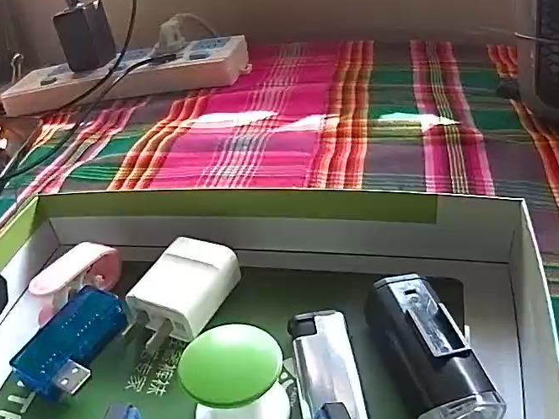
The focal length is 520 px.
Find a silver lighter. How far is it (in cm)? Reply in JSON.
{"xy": [327, 367], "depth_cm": 17.8}
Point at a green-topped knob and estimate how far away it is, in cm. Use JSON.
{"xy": [230, 367], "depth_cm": 16.1}
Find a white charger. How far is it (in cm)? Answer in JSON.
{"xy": [184, 283], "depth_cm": 21.3}
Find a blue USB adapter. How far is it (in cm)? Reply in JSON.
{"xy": [70, 338], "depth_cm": 21.1}
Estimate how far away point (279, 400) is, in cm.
18.0
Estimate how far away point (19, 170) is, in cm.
36.8
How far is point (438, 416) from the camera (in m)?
0.146
